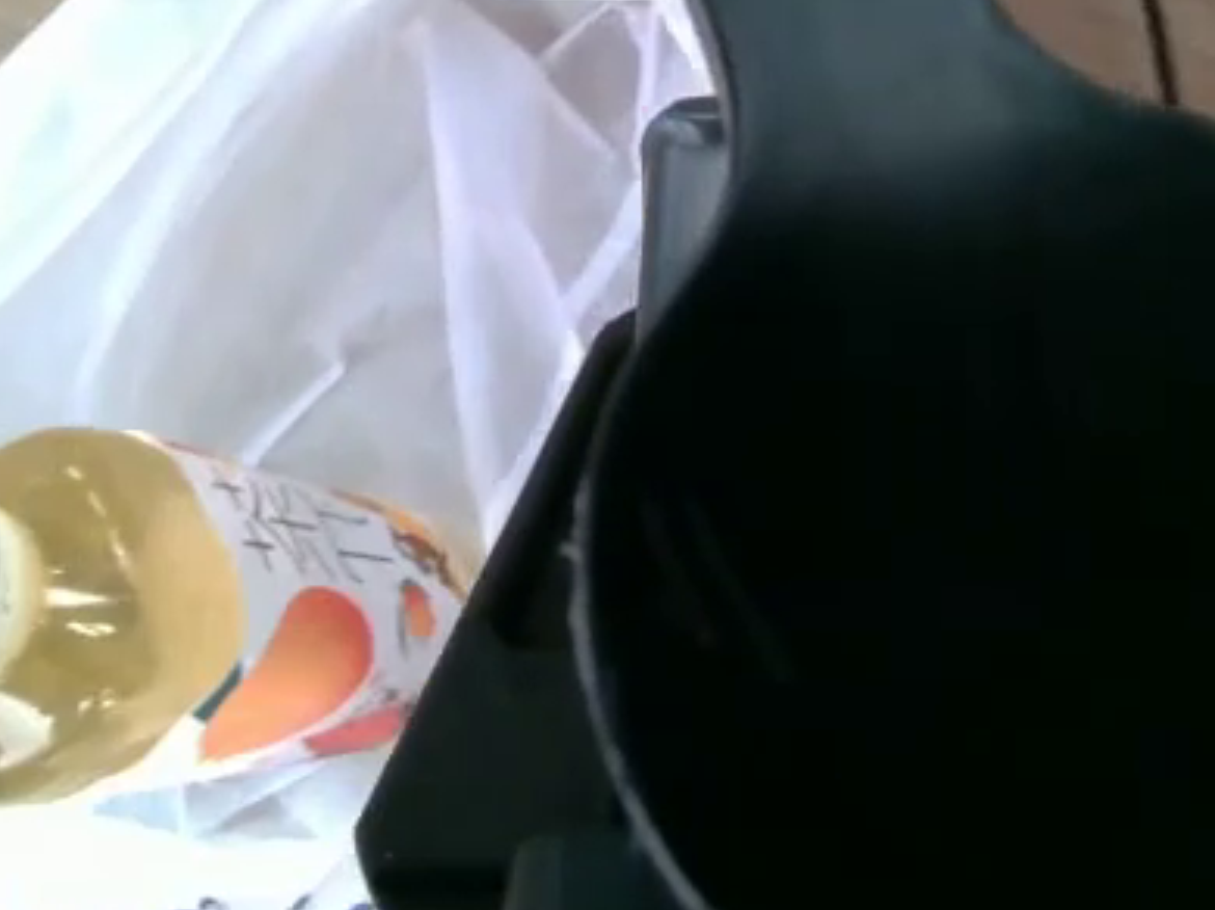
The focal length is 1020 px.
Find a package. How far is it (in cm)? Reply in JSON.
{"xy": [260, 210], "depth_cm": 30.8}
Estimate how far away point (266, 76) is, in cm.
29.1
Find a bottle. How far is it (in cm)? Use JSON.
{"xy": [113, 609], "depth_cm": 16.2}
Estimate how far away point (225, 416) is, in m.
0.311
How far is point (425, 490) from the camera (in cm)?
29.6
